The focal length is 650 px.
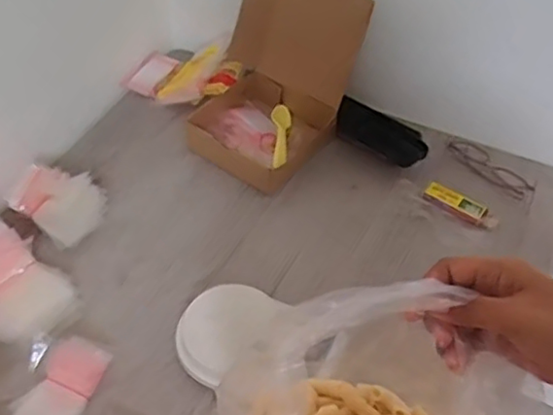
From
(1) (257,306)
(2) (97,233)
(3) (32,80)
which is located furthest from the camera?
(3) (32,80)

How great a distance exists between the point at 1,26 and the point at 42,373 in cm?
49.1

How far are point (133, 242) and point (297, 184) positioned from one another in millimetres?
232

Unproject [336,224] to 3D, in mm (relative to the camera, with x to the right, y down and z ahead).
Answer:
(78, 22, 849)

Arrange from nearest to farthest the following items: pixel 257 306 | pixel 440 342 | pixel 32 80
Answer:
pixel 440 342
pixel 257 306
pixel 32 80

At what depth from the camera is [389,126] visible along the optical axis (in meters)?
0.960

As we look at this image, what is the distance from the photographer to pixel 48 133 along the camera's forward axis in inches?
37.48

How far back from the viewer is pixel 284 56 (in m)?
0.952

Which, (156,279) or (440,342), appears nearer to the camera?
(440,342)

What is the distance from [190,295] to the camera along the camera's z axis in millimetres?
795

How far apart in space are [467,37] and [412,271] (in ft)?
0.999

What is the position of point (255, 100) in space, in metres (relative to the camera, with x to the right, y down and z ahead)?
(-0.033, -0.162, 0.993)

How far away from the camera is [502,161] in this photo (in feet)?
3.137

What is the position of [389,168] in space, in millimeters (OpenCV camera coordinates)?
(159, -55, 923)

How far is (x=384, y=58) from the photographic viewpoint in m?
0.942

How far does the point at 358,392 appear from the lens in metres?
0.516

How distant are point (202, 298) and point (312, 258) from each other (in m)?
0.157

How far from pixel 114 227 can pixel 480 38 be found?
51.8 centimetres

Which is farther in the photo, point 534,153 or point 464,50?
point 534,153

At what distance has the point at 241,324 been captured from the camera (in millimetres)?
710

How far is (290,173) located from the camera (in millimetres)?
889

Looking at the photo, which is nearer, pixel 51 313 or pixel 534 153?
pixel 51 313

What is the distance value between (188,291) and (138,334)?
0.276 feet
